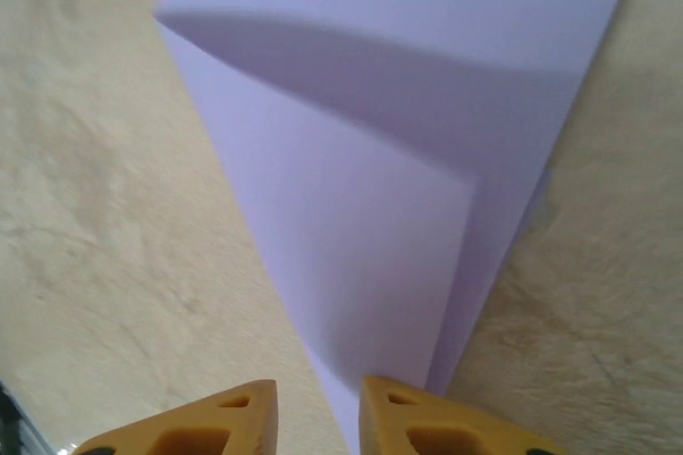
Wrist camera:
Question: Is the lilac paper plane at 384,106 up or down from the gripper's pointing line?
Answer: Move the gripper up.

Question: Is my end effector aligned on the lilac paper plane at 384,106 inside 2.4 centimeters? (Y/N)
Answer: N

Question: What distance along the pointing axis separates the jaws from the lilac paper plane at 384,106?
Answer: That'd be 1.7 centimeters.

